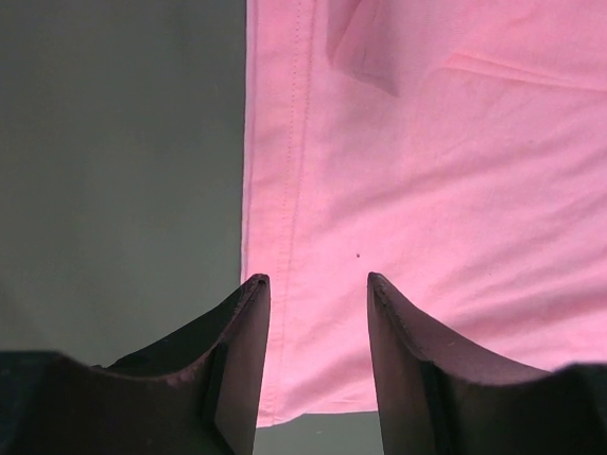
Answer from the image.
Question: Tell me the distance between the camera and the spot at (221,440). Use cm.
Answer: Around 8.0 centimetres.

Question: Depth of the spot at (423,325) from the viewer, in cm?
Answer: Around 9.5 centimetres.

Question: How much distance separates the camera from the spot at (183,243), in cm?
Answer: Around 21.4 centimetres.

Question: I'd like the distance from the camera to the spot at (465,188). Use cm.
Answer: Around 20.5 centimetres.

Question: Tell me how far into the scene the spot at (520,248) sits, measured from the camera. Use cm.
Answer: Around 22.4 centimetres.

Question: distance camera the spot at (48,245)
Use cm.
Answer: Around 21.1 centimetres.

